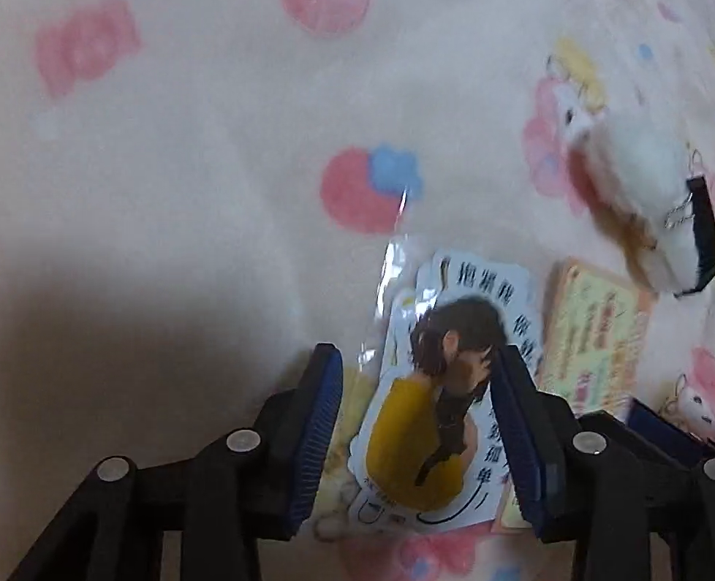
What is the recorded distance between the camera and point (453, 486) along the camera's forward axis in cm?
14.5

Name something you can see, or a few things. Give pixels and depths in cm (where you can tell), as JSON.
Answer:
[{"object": "pink cartoon-print blanket", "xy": [159, 96], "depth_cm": 10.4}, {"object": "plush", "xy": [634, 183], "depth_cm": 17.4}, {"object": "clear sleeve", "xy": [437, 395]}]

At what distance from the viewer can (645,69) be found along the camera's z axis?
23.7 cm

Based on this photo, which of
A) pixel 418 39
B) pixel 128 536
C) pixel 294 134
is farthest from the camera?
pixel 418 39

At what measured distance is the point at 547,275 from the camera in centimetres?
16.5

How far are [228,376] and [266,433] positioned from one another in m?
0.032

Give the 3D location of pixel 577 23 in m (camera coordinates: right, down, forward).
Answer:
(0.119, -0.147, 0.194)

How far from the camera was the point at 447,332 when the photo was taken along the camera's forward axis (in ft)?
0.473

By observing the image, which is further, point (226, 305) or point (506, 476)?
point (506, 476)

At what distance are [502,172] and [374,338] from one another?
81 mm

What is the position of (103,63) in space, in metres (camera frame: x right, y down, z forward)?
(-0.070, -0.057, 0.094)

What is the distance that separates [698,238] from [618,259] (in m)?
0.055

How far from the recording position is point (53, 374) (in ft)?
0.318

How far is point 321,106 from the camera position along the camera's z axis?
128 millimetres

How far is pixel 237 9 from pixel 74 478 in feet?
0.466

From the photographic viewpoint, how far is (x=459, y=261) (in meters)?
0.147

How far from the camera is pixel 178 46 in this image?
10.5cm

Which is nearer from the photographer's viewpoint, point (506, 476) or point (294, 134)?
point (294, 134)
